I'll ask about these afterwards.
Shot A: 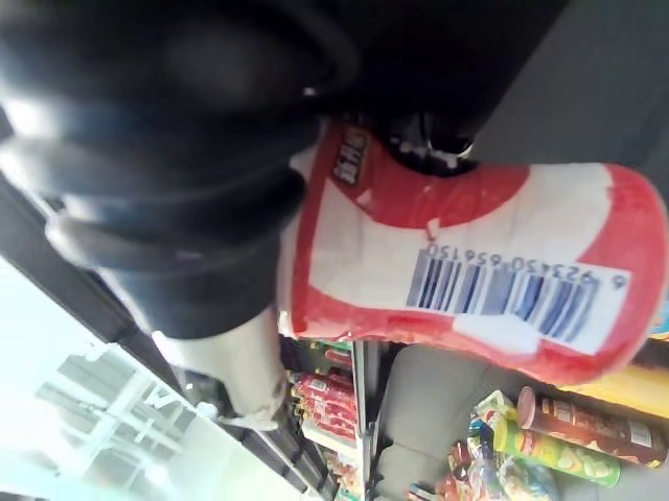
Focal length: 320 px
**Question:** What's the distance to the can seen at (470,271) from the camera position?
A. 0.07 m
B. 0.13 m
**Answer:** A

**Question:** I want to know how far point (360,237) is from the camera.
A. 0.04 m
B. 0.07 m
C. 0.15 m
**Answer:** B

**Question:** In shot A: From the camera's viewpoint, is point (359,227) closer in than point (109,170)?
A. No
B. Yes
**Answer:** A

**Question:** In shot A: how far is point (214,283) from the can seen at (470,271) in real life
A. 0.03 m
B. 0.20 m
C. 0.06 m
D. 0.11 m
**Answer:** C

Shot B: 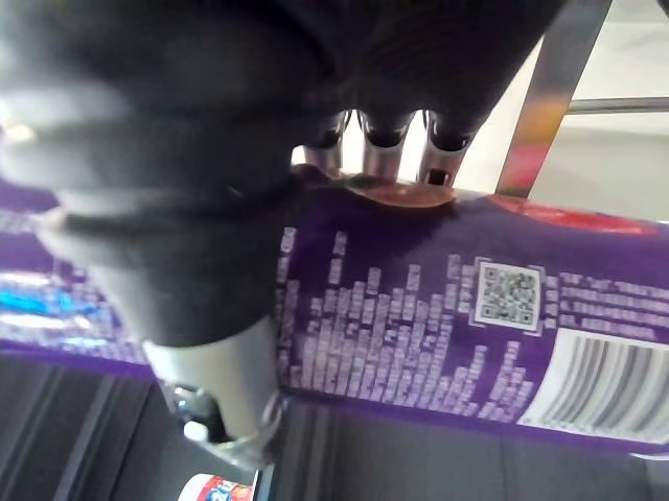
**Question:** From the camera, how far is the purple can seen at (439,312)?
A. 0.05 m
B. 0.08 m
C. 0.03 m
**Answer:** B

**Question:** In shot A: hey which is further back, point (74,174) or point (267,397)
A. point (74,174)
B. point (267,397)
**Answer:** B

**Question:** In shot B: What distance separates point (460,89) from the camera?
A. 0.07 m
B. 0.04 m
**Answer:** A

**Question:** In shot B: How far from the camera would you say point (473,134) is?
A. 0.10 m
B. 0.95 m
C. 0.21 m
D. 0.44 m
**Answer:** A

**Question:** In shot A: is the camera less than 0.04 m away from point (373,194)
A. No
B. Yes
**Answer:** A

